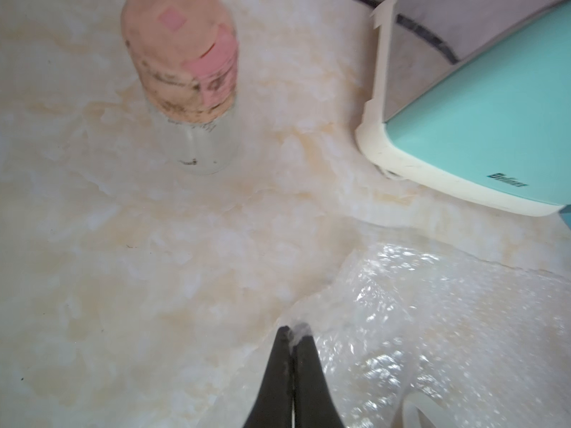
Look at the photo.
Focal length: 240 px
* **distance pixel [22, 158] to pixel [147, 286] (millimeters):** 121
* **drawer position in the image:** No drawer in view.
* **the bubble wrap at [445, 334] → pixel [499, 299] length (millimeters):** 87
